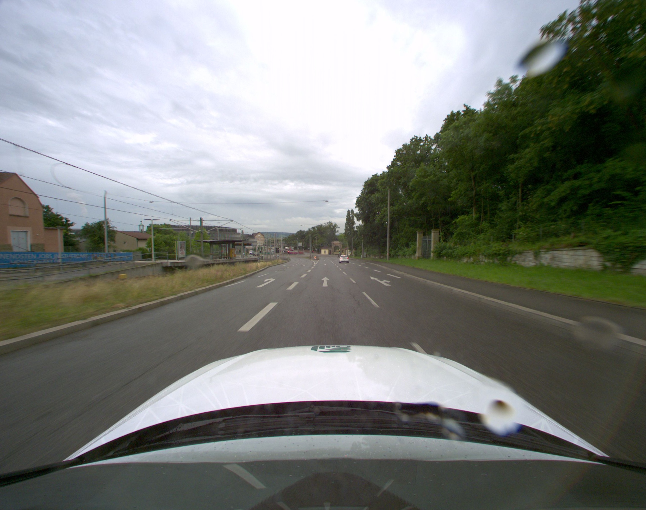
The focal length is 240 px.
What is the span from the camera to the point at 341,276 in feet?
57.3

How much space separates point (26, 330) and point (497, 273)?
676 inches

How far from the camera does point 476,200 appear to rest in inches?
1030

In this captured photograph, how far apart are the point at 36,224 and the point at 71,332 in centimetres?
5215

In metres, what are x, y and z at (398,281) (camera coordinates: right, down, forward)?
(4.15, 1.59, 14.09)

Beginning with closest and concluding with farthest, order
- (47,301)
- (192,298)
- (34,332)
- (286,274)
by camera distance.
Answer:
(34,332), (47,301), (192,298), (286,274)

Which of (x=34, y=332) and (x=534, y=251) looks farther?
(x=534, y=251)

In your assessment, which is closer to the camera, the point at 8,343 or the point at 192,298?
the point at 8,343

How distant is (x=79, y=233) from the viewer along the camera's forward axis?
51.2 metres

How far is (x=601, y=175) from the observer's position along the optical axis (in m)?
11.8

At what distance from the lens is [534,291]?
28.0 feet

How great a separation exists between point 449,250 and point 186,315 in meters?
23.3

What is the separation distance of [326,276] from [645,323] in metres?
14.3

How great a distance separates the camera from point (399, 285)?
1216cm

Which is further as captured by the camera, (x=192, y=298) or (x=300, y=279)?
(x=300, y=279)

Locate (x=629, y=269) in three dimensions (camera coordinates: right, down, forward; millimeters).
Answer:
(12133, 644, 9705)

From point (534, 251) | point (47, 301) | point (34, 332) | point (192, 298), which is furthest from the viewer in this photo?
point (534, 251)

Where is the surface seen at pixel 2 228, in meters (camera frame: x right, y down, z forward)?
(-43.61, -3.36, 32.39)

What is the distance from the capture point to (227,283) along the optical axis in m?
13.3

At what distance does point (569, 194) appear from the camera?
1543cm

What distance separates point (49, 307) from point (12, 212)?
46916 mm

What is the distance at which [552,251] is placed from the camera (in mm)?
13012

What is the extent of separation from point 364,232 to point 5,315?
4932cm
